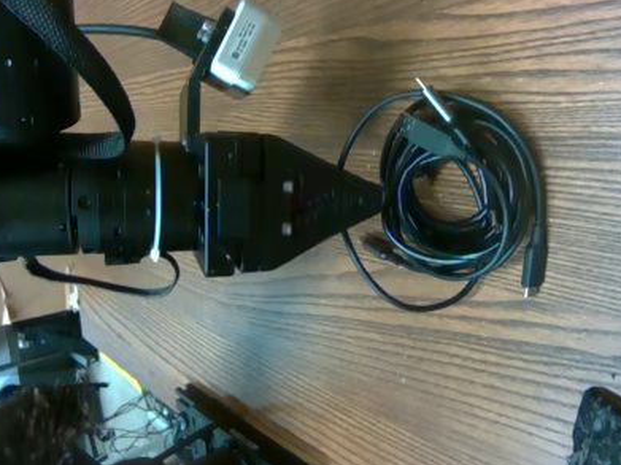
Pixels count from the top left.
[INFO] coil pixel: (x=420, y=200)
[INFO] the surface at (x=194, y=211) depth value: 24.8 cm.
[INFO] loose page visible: No.
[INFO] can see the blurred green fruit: No.
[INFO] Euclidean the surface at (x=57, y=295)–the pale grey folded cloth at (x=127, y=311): Not visible.
